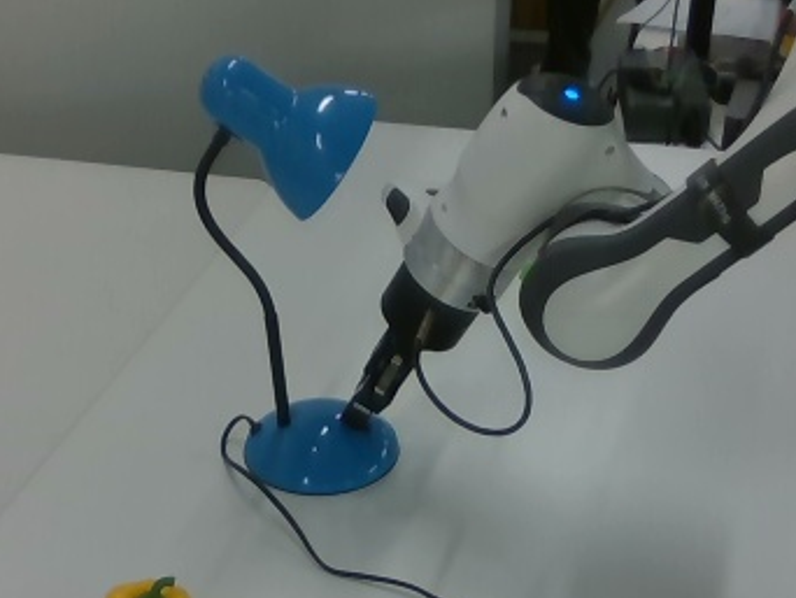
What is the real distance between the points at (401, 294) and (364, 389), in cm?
8.4
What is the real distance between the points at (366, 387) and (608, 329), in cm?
24.2
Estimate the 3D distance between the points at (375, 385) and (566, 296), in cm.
22.3
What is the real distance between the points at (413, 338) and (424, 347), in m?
0.013
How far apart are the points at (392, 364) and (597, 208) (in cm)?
22.2
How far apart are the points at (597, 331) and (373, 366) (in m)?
0.266
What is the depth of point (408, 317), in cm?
112.8
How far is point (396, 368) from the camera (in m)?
1.156
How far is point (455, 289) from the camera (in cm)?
109.0
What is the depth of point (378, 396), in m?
1.157
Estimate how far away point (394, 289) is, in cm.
113.4
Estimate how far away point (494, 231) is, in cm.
105.2
